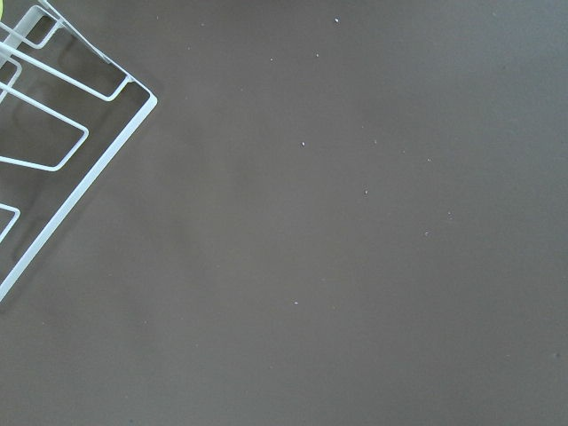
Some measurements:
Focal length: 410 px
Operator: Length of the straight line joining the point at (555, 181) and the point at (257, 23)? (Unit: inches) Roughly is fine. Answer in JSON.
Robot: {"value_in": 11}
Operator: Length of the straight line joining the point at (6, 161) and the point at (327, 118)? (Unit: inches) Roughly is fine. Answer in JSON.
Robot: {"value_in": 11}
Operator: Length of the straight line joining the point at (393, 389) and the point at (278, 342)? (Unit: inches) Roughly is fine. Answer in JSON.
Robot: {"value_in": 4}
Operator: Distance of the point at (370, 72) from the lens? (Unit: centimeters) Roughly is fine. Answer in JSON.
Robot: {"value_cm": 35}
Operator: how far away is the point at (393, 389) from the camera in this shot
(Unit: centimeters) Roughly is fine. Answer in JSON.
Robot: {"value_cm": 34}
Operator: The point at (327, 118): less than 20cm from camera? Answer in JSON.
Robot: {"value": false}
